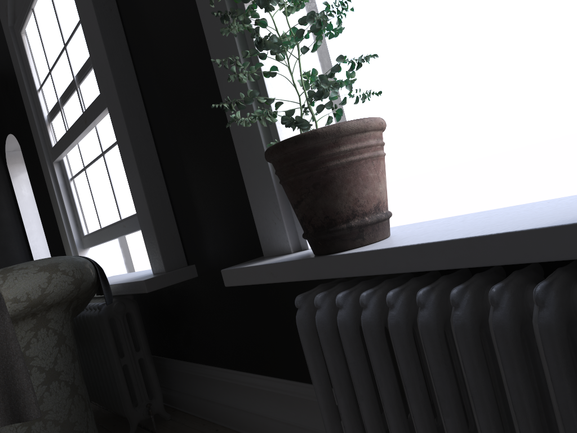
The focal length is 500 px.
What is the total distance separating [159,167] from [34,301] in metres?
1.03

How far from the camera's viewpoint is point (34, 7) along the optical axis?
3508 millimetres

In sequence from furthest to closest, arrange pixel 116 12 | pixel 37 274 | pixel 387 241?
pixel 116 12 → pixel 37 274 → pixel 387 241

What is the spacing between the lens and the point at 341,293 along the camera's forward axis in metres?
1.31

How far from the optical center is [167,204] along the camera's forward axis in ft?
8.94

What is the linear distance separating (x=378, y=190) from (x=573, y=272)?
57cm

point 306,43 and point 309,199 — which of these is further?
point 306,43

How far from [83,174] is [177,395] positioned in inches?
68.0

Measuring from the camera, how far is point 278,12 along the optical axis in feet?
6.38

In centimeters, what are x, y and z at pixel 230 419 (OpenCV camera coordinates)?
(-31, 104, 268)

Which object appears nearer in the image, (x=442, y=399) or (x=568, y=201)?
(x=442, y=399)

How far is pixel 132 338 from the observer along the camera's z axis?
10.4ft

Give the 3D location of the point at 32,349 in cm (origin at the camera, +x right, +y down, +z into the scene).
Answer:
(-107, 51, 209)

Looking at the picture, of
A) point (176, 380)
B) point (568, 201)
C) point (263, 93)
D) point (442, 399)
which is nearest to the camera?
point (442, 399)

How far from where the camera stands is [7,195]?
5747mm

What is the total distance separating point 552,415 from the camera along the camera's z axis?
1.02 m

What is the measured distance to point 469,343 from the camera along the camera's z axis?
3.33 ft

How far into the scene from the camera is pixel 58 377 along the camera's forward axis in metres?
2.18

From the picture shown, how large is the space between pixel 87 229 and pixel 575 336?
3.62 metres

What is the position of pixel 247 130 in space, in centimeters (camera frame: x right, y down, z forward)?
(-15, -35, 183)

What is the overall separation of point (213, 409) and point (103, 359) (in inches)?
30.9

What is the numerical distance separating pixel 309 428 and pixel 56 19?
9.63ft

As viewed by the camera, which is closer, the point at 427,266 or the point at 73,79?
the point at 427,266
